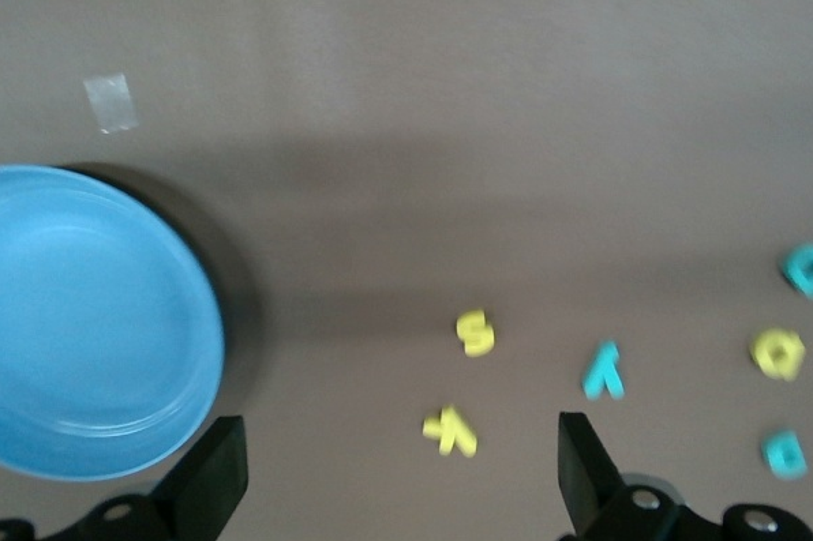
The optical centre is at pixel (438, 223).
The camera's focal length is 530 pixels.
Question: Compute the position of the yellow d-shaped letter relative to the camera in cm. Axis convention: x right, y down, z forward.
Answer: (20.9, 8.0, 32.2)

